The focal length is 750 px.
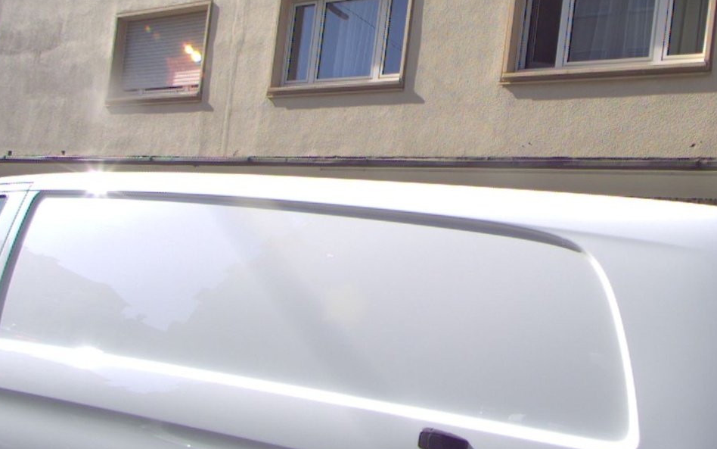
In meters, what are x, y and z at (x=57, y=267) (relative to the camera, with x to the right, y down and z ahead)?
(-1.07, 0.16, 2.80)

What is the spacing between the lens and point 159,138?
12.3 metres

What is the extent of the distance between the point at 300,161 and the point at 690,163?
4347mm

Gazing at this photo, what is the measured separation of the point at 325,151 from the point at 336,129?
0.32m

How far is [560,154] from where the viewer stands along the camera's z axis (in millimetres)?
8164

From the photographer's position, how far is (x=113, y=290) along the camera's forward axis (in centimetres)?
259

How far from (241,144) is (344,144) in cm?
190

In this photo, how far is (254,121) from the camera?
11.1 m

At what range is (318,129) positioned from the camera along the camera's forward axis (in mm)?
10337

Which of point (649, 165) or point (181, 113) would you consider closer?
point (649, 165)

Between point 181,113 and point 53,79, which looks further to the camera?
point 53,79

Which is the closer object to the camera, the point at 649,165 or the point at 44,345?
the point at 44,345

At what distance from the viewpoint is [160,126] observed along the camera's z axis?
12321 mm

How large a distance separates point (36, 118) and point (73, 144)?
1327 mm

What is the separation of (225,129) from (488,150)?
4.39 metres

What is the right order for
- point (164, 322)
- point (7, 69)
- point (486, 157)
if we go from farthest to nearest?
point (7, 69), point (486, 157), point (164, 322)

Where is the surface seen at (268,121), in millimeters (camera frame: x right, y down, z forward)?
(-1232, -1363, 10928)

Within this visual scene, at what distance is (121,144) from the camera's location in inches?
506

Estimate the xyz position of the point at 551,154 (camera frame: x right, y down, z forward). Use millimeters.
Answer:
(2152, -745, 8232)

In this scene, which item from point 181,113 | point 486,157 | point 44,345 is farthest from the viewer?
point 181,113

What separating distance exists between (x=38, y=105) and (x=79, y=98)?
1.14 m

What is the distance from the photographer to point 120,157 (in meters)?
12.8

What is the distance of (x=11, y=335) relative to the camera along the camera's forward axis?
2811 mm
